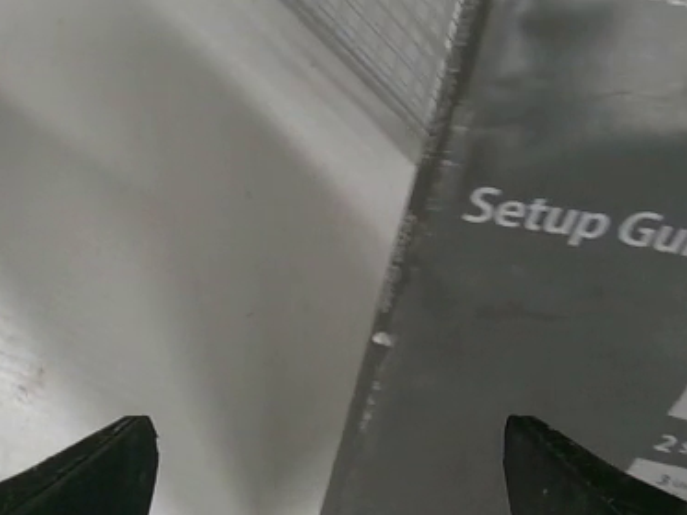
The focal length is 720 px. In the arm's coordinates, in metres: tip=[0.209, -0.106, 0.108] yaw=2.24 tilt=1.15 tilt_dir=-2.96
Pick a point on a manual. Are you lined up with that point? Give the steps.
Manual: at (665, 254)
Where the gripper would land if it went straight down: (82, 417)
Offset right in the image ≈ 0.064 m
Offset up in the image ≈ 0.040 m
Image right, in the arm's axes = (cos(yaw), sin(yaw)) = (cos(2.24), sin(2.24)) = (-0.620, 0.784)
Image up, in the arm's axes = (-sin(yaw), cos(yaw)) = (-0.784, -0.620)
Move = offset right × image right + offset up × image up = 0.064 × (-0.620, 0.784) + 0.040 × (-0.784, -0.620) = (-0.071, 0.025) m
Goal = tip + move = (0.209, -0.106) + (-0.071, 0.025) = (0.138, -0.081) m
Length of the move = √((-0.071)² + 0.025²) = 0.075 m
Lined up (within 0.02 m)? 0.075 ≥ 0.02, so no
